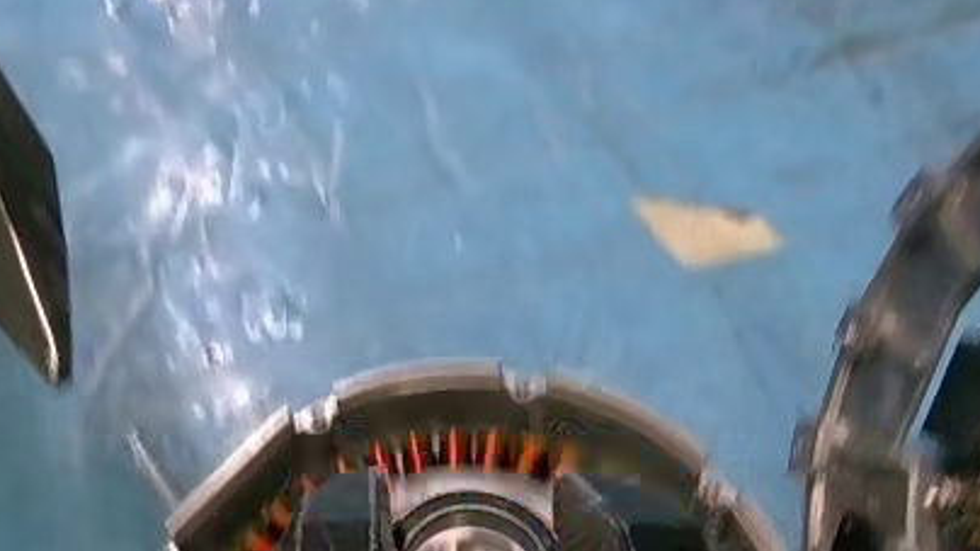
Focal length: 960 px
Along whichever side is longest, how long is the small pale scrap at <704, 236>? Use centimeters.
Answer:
2.7 centimeters
